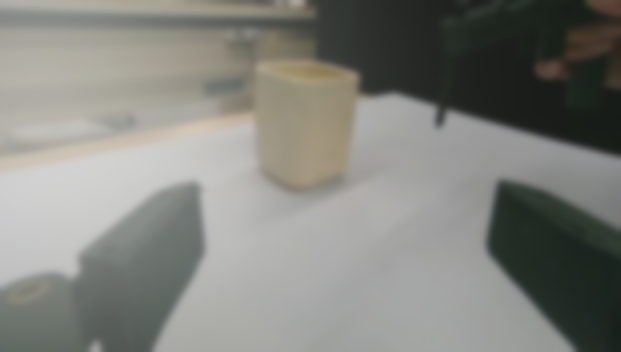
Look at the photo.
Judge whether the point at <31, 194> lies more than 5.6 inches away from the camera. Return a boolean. true
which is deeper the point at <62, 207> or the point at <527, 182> The point at <527, 182>, by depth.
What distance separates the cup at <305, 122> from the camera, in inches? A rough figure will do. Maybe 11 inches.
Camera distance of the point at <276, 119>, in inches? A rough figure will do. The point at <276, 119> sits about 11 inches away.
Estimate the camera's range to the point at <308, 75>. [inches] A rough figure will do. Approximately 14 inches.
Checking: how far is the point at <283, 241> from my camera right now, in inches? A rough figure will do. About 10 inches from the camera.
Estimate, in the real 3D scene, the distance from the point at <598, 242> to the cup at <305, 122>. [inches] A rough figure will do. Around 9 inches.
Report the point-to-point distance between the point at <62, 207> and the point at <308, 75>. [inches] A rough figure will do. Around 10 inches, point to point.
